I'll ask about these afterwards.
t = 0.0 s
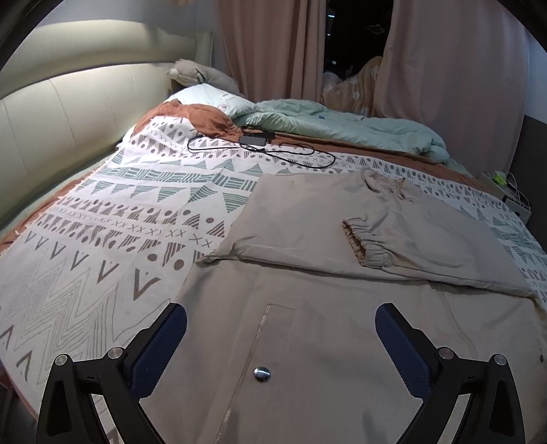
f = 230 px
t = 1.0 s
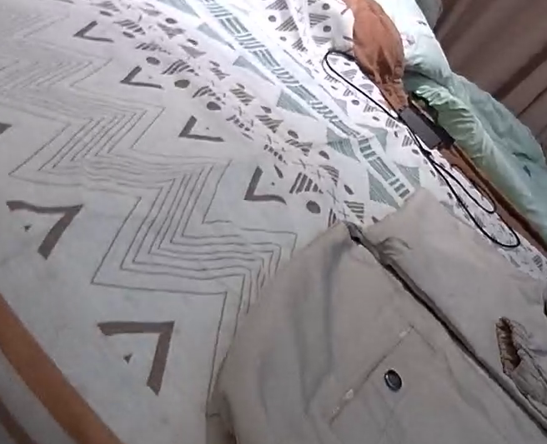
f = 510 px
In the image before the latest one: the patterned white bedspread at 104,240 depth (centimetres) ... 29.6
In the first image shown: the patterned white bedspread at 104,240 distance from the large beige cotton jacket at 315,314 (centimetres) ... 33.6
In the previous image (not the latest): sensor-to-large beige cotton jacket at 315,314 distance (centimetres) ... 22.3
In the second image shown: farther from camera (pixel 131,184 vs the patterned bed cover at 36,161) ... pixel 131,184
